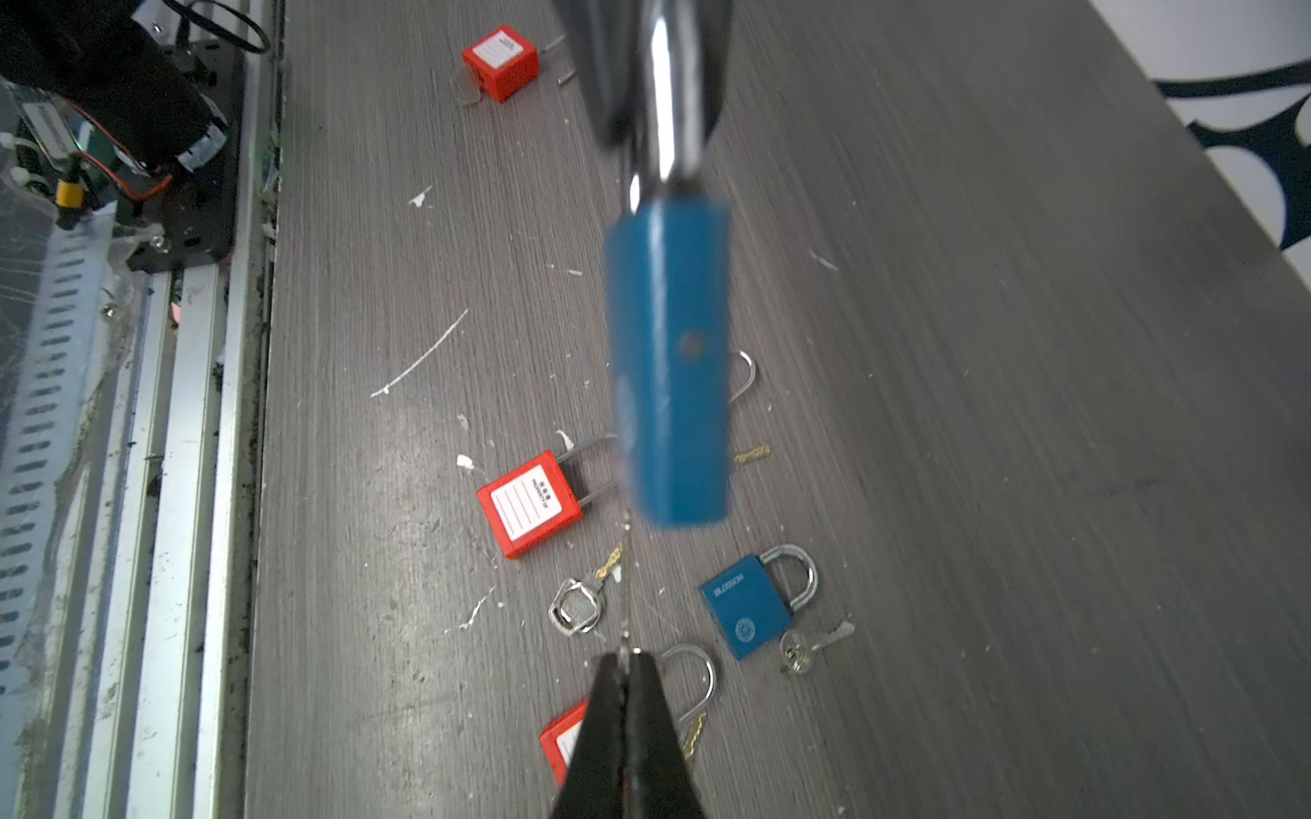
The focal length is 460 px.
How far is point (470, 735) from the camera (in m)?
0.228
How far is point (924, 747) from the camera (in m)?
0.230
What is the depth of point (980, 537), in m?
0.263
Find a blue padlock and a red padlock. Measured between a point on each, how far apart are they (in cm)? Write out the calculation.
Blue padlock: at (744, 601), depth ≈ 23.7 cm
Red padlock: at (530, 504), depth ≈ 24.5 cm
Gap across the image ≈ 12.1 cm
Depth gap = 24.5 − 23.7 = 0.8 cm
Total distance = √(gap across the image² + depth gap²) = √(12.1² + 0.8²) = 12.1 cm
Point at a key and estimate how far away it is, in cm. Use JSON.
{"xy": [799, 652], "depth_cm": 24.1}
